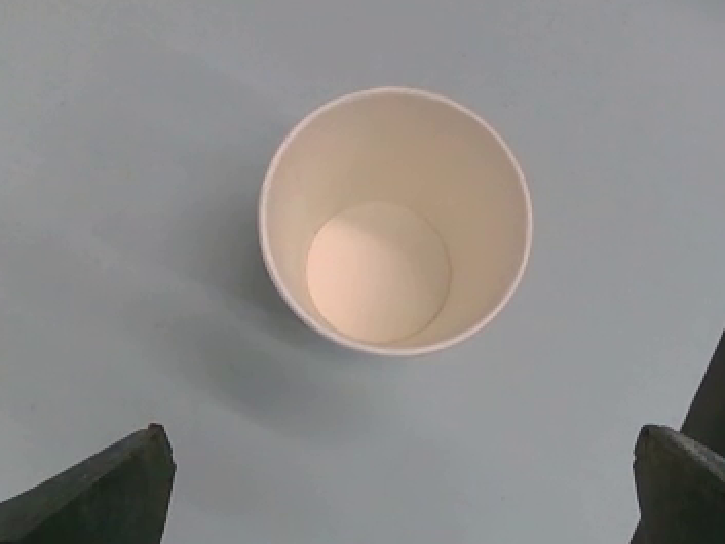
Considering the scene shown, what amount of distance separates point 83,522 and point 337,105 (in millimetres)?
179

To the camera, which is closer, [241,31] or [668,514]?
[668,514]

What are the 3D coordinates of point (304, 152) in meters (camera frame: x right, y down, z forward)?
(-0.019, -0.039, 0.276)

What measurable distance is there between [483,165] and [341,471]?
0.451 feet

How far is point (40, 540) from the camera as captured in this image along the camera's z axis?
0.098m

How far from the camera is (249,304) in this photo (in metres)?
0.339

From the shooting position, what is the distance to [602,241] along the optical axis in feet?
1.161

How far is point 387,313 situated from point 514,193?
0.304ft

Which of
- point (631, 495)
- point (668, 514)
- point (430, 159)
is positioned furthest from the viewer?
point (631, 495)

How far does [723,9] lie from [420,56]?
0.486 feet

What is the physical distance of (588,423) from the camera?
336mm

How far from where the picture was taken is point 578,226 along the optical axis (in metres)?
0.355

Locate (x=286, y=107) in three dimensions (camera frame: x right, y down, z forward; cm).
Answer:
(-3.2, -7.0, 35.8)

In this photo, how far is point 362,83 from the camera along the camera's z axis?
36.3 centimetres

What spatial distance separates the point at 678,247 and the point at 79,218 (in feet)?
0.853

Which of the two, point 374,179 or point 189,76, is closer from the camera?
point 374,179

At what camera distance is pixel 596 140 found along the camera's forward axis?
14.32 inches

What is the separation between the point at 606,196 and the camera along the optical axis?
35.8 cm

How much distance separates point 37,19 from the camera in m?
0.361

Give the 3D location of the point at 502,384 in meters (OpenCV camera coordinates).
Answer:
(0.060, 0.048, 0.338)

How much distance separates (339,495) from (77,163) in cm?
17.7

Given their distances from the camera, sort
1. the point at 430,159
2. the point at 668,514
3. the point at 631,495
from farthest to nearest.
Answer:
the point at 631,495 > the point at 430,159 > the point at 668,514

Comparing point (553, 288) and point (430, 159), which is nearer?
point (430, 159)
